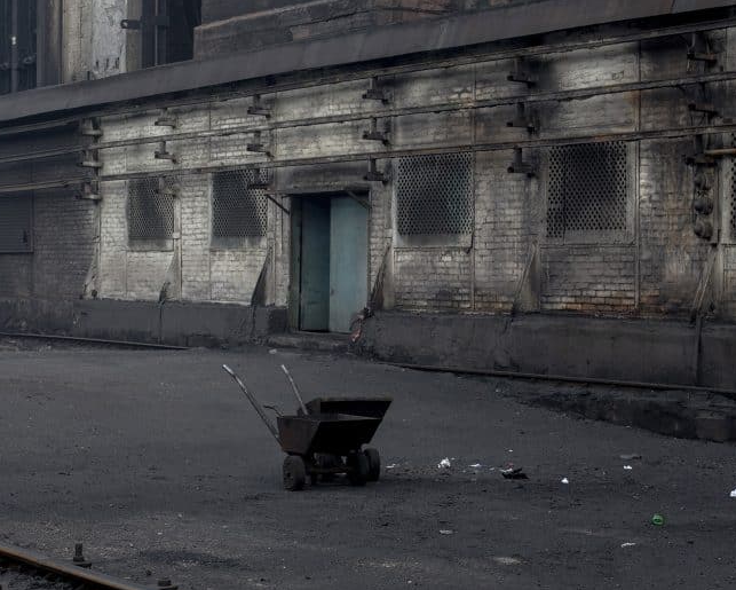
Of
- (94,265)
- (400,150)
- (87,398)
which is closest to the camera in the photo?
(87,398)

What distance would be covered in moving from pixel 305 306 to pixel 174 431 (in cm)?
829

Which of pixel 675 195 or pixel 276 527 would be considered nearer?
pixel 276 527

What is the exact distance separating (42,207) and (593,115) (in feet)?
45.3

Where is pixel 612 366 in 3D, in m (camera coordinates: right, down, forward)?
(2.68, 0.78, 16.67)

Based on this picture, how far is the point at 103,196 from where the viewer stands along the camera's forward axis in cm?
2644

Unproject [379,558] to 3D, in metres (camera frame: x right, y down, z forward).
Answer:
(0.06, 1.50, 8.63)

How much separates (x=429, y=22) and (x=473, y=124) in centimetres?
150

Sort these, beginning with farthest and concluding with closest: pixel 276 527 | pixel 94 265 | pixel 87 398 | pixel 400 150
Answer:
pixel 94 265
pixel 400 150
pixel 87 398
pixel 276 527

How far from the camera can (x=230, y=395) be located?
1658 centimetres

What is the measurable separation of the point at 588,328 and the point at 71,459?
6.70 meters

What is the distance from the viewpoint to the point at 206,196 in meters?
24.0

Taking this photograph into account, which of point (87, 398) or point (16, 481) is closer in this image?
point (16, 481)

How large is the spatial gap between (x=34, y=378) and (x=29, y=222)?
12.3 meters

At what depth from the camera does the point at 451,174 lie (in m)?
19.6

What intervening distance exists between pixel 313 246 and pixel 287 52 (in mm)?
2883

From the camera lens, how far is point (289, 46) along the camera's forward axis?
21940mm

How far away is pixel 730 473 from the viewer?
12.5 meters

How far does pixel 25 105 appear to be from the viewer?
1099 inches

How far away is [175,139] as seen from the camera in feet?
79.9

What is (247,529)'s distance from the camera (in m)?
9.58

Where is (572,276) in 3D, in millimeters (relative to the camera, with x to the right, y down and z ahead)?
(2411, -215, 17961)

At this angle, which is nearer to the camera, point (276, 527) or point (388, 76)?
point (276, 527)
